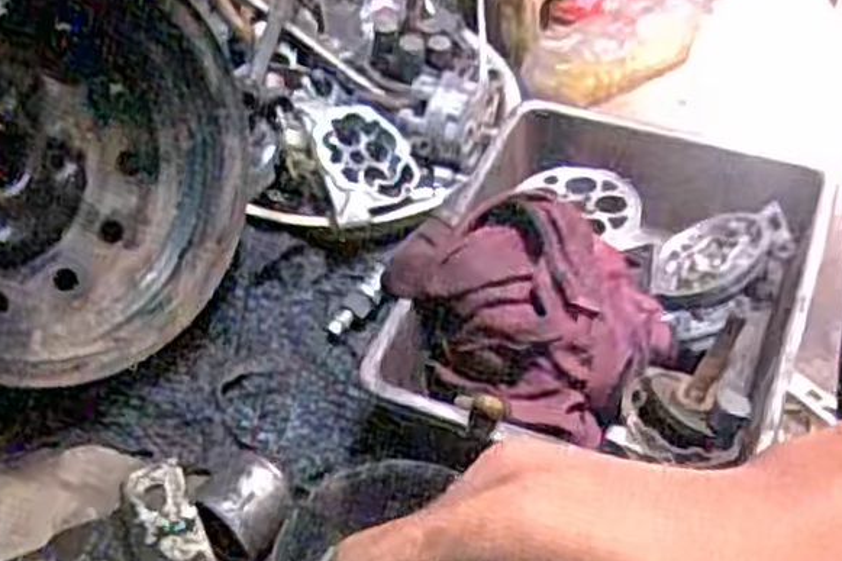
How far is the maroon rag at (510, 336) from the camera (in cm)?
82.0
